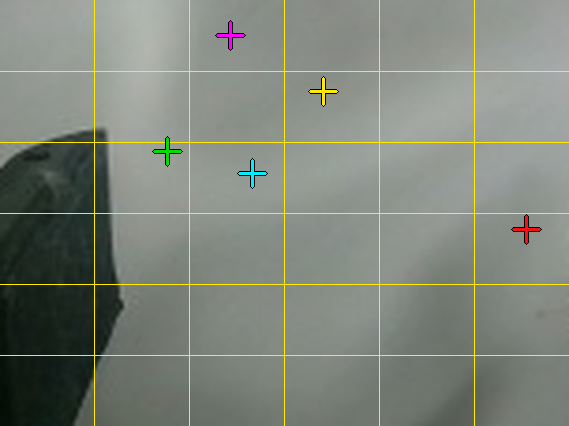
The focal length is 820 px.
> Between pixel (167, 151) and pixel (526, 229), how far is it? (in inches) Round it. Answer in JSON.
{"answer_in": 3}
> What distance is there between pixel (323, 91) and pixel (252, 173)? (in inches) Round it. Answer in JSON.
{"answer_in": 1}
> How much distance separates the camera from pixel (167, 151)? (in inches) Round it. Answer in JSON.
{"answer_in": 7}
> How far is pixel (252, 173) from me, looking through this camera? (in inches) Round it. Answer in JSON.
{"answer_in": 7}
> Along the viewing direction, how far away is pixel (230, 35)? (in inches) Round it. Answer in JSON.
{"answer_in": 8}
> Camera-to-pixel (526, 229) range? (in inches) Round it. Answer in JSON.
{"answer_in": 7}
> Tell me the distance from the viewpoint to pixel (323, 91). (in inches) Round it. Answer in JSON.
{"answer_in": 7}
